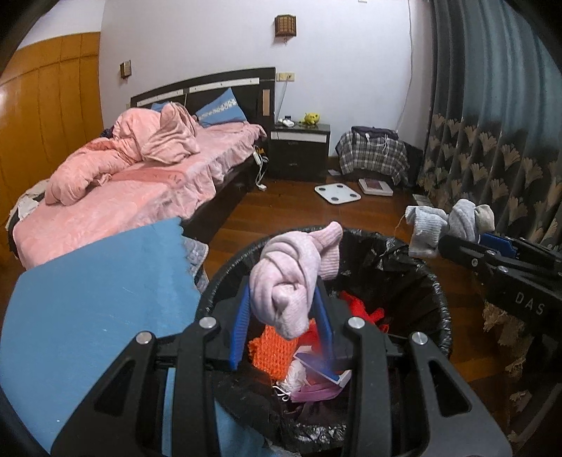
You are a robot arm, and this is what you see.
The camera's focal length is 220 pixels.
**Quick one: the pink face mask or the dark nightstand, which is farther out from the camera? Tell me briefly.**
The dark nightstand.

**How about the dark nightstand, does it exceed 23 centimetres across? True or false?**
true

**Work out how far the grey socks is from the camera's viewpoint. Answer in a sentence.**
Its depth is about 12.7 centimetres.

